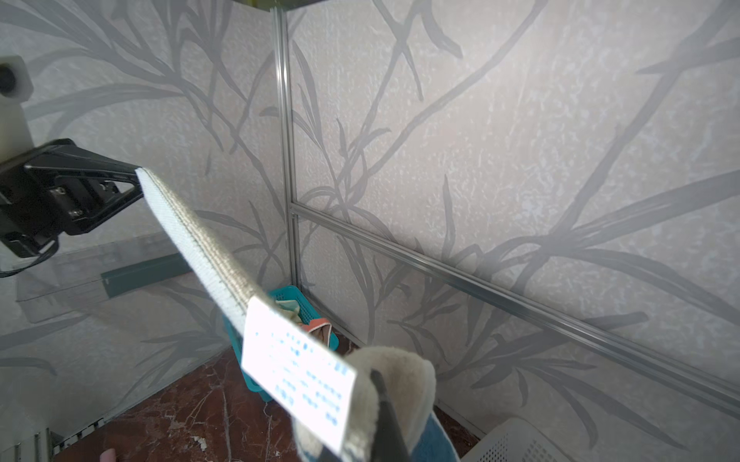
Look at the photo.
1. How far is the spot at (650, 52) from me, looking through this camera (metres)? Answer in a sentence.
As far as I can tell, the spot at (650, 52) is 0.349 m from the camera.
2. Guess how far the spot at (530, 285) is from the lens. Give it in metres. Answer in a sentence.
The z-distance from the camera to the spot at (530, 285) is 0.530 m.
3. At what distance from the camera does the spot at (250, 145) appear (metres)? Answer in a sentence.
From where the picture was taken, the spot at (250, 145) is about 0.829 m away.
4. please estimate depth for the spot at (616, 154)
Give it in metres. Answer in a sentence.
The distance from the camera to the spot at (616, 154) is 0.397 m.
